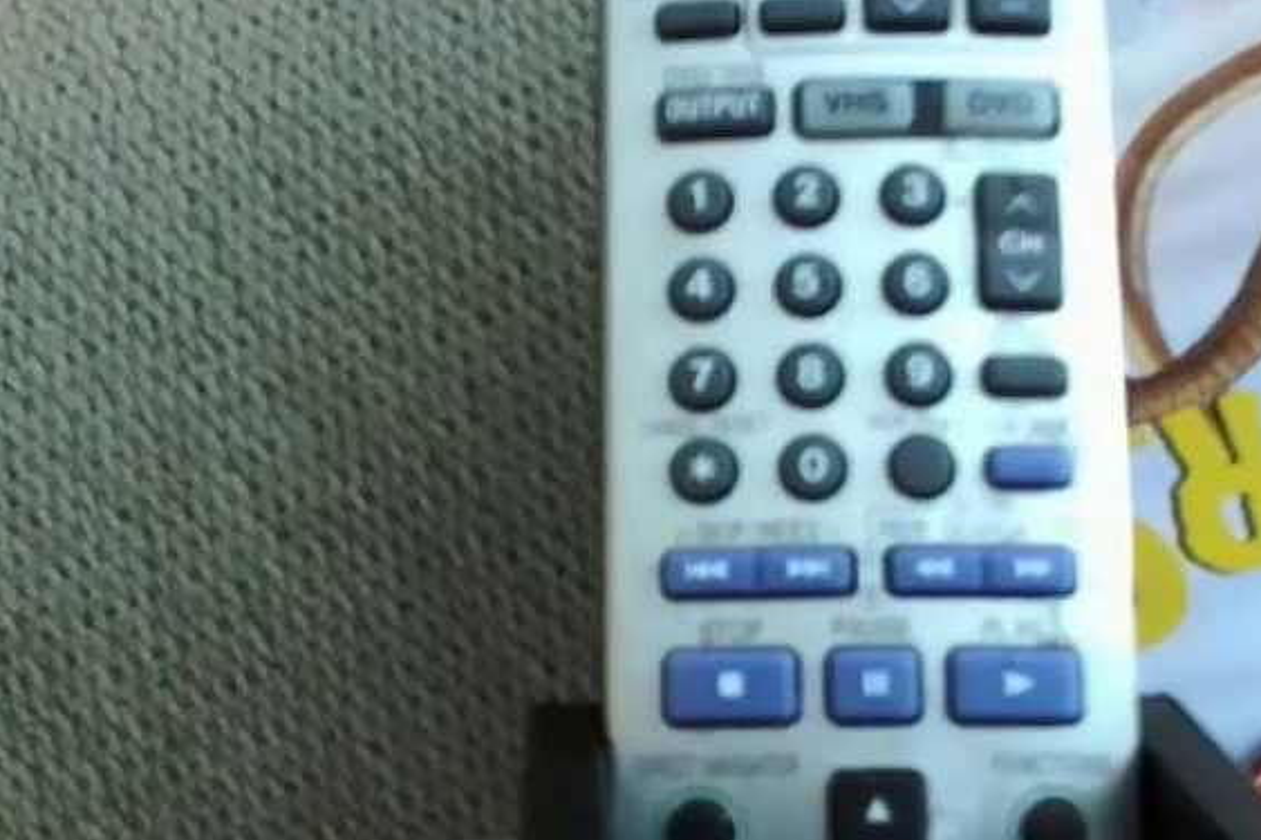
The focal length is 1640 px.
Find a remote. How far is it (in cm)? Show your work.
Position in the image: (867, 428)
Edge pixels: (607, 490), (1128, 473)
Span in pixels = √((1128 - 607)² + (490 - 473)²) = 521 px
True span ≈ 5.0 cm
Distance from the camera = focal length · true span / span in pixels = 1640 · 5.0 / 521 = 15.7 cm
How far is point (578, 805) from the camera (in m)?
0.140
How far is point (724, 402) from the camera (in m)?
0.157
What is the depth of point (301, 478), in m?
0.203
